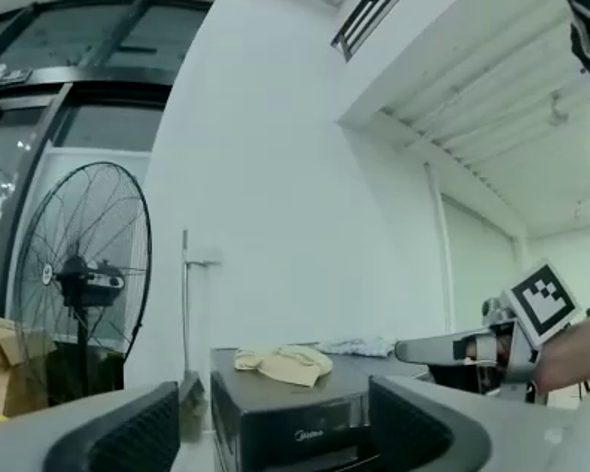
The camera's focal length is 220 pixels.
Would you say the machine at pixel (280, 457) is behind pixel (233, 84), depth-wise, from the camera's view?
no
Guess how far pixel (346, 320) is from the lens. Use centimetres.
approx. 124.2 cm
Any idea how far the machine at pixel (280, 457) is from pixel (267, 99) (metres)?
approx. 1.758 m
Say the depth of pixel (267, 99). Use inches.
approx. 56.9 in
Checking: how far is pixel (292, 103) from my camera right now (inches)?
approx. 60.4 in
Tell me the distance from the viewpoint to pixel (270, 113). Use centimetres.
approx. 141.5 cm
